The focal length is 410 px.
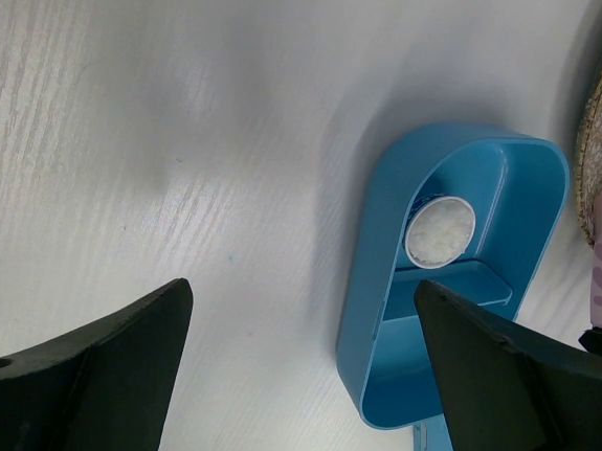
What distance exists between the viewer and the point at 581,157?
0.23 m

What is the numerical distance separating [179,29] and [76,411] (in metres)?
0.14

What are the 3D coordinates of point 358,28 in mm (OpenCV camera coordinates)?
(25, -85, 178)

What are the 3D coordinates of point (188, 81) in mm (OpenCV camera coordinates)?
(-45, -58, 165)

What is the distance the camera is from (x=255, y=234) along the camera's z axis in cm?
20.7

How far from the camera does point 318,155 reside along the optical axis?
0.652 feet

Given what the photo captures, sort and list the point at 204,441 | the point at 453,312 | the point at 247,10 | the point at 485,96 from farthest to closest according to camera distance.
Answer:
the point at 204,441, the point at 485,96, the point at 247,10, the point at 453,312

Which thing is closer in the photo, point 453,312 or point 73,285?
point 453,312

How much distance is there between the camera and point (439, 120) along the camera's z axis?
0.698 feet

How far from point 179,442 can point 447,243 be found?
0.20m

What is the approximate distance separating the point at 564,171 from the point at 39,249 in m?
0.25

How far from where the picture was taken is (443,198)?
20.5cm

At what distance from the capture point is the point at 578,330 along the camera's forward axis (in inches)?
14.41

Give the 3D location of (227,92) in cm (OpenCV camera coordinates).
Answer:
(-3.0, -5.5, 17.2)

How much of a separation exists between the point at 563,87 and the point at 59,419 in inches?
10.88

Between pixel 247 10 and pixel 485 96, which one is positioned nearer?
pixel 247 10

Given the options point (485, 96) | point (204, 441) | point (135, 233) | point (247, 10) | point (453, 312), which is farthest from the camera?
point (204, 441)

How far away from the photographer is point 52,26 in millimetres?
143

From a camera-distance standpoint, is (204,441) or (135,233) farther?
(204,441)

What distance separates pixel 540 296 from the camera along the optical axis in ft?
1.05

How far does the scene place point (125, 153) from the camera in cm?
16.9

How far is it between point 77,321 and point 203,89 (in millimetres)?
124

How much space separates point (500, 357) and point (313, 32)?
0.14 m
